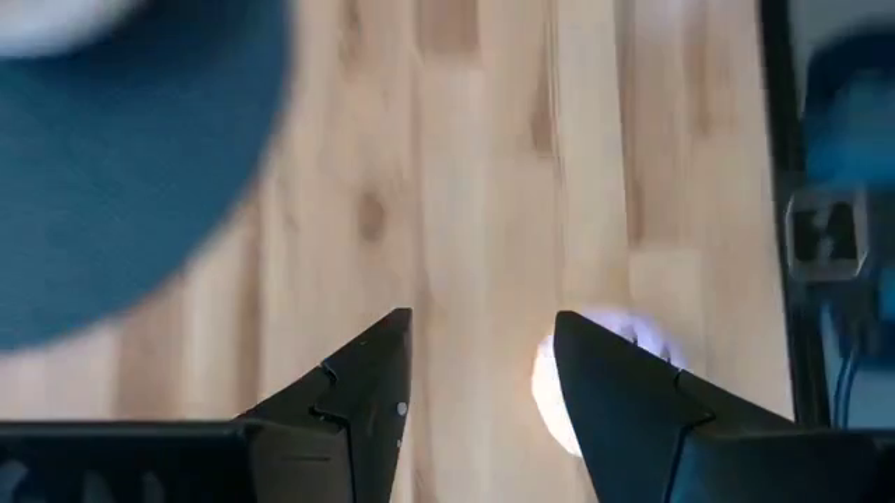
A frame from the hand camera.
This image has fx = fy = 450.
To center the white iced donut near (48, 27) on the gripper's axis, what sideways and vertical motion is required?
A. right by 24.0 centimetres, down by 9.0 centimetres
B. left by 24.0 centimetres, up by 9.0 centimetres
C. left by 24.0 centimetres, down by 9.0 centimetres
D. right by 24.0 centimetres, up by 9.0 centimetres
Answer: B. left by 24.0 centimetres, up by 9.0 centimetres
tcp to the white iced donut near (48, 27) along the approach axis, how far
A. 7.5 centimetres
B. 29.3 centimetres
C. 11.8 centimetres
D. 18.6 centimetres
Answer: D. 18.6 centimetres
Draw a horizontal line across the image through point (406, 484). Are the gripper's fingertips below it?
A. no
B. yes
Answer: A. no
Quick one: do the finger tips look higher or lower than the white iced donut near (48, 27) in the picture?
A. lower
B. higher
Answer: A. lower
